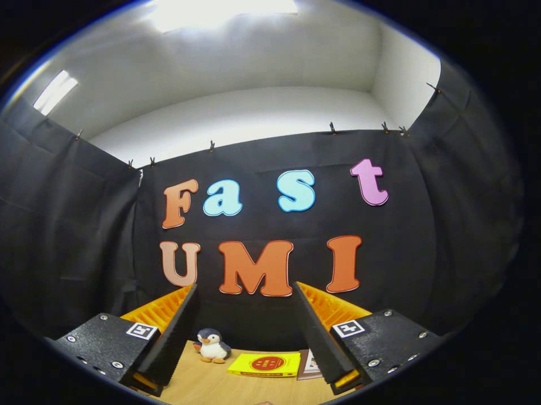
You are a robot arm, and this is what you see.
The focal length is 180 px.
Please tell me the depth of the surface at [180, 246] as seen from the camera.
(A) 21 cm (B) 34 cm (C) 57 cm (D) 94 cm
-> D
Which is the more distant of the surface at [115, 187] and the small plush penguin at [212, 345]?
(A) the small plush penguin at [212, 345] (B) the surface at [115, 187]
-> B
What's the depth to the surface at [332, 118]?
(A) 308 cm (B) 146 cm
-> B
Please compare the surface at [200, 84] and the surface at [216, 241] and say which is nearer to the camera.
(A) the surface at [216, 241] (B) the surface at [200, 84]
-> A
If I'm looking through this camera, how far away is the surface at [263, 153]?
(A) 218 cm (B) 150 cm (C) 315 cm (D) 104 cm
-> D
Camera distance of the surface at [393, 153]?
(A) 85 cm (B) 10 cm (C) 20 cm (D) 41 cm
-> A
Report the point-to-point distance between the surface at [115, 187] and the surface at [332, 118].
(A) 315 cm (B) 189 cm
-> B
